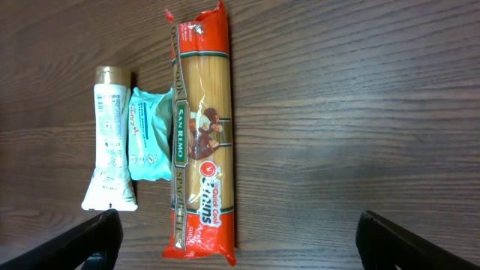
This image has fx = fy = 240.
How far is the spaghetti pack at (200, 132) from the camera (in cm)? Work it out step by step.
Real size ≈ 7.1 cm
Opposite edges: (173, 133), (232, 132)
Size in the image = √((232 − 173)² + (133 − 132)²) = 59 px
Depth = focal length × real size ÷ size in the image = 240 × 7.1 ÷ 59 = 28.9 cm
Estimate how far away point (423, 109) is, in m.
0.23
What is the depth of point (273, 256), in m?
0.28
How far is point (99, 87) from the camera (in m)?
0.34
